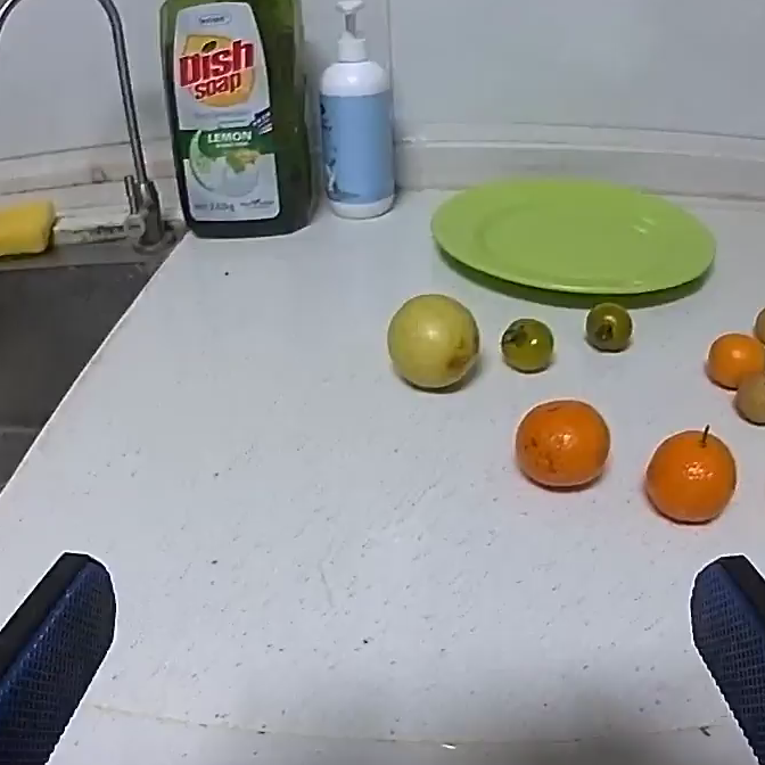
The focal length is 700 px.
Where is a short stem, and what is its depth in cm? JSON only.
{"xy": [705, 441], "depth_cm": 28.0}
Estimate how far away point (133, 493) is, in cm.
31.4
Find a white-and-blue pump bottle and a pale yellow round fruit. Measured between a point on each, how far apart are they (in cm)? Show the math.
White-and-blue pump bottle: pixel (358, 136), depth ≈ 55.4 cm
Pale yellow round fruit: pixel (432, 340), depth ≈ 35.7 cm
Gap in the image plane ≈ 18.3 cm
Depth gap = 55.4 − 35.7 = 19.7 cm
Total distance = √(gap in the image plane² + depth gap²) = √(18.3² + 19.7²) = 26.9 cm
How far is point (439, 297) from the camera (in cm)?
37.1
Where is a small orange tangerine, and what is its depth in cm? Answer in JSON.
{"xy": [739, 361], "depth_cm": 35.8}
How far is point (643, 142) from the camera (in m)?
0.63
